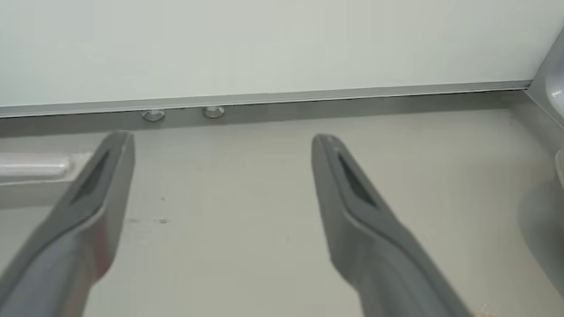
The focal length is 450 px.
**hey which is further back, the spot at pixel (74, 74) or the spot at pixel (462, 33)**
the spot at pixel (462, 33)

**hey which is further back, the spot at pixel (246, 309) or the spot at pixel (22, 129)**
the spot at pixel (22, 129)

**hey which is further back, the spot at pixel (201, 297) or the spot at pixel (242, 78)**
the spot at pixel (242, 78)

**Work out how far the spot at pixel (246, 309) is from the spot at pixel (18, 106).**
about 42 cm

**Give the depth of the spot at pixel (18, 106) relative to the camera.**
about 59 cm

